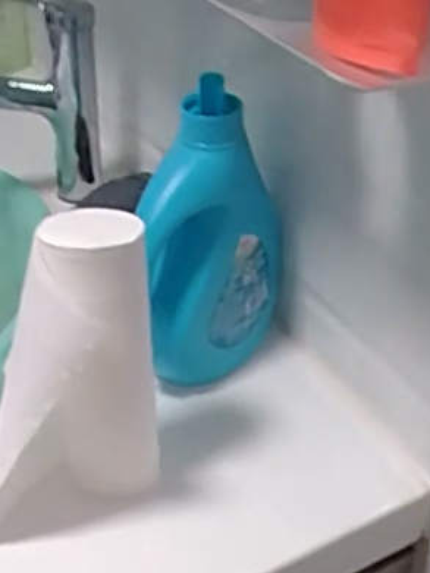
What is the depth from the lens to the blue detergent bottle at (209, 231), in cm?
62.4
